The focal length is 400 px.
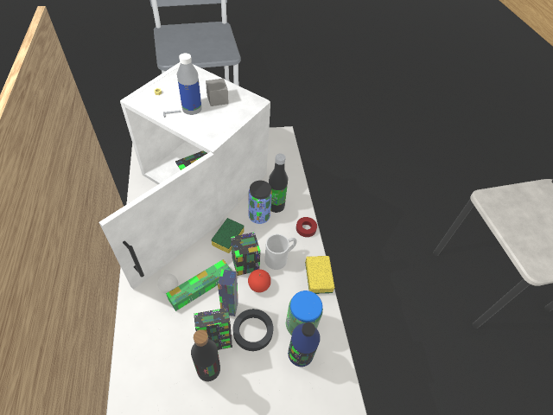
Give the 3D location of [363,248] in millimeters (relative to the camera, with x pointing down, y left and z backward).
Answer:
(205, -433, -2015)

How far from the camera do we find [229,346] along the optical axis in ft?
3.468

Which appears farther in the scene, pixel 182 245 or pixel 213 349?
pixel 182 245

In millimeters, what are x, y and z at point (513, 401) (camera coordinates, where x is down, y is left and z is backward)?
(774, -946, -1611)

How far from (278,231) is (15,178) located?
0.730 m

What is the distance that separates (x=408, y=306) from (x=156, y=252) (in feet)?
3.992

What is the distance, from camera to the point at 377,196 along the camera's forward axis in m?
2.230

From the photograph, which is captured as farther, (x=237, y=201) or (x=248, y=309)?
(x=237, y=201)

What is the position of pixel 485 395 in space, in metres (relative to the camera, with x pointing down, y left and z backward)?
(0.753, -0.836, -1.619)

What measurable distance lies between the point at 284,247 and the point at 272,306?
0.589ft

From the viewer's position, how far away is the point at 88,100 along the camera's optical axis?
258.6 cm

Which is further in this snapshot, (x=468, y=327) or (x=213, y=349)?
(x=468, y=327)

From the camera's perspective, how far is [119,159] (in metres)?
2.289

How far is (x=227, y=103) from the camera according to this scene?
3.888 ft

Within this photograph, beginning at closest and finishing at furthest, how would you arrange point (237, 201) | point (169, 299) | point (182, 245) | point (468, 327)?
point (169, 299), point (182, 245), point (237, 201), point (468, 327)

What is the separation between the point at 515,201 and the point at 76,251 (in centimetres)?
164.5

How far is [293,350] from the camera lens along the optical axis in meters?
0.990

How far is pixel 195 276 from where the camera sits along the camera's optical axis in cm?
114.5

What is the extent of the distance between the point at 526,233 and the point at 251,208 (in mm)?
1083

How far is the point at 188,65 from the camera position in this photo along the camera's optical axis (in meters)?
1.044

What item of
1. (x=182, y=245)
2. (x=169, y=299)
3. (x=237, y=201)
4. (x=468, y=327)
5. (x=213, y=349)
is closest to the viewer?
(x=213, y=349)

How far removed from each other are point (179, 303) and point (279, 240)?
0.337 meters

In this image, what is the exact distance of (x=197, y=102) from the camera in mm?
1127
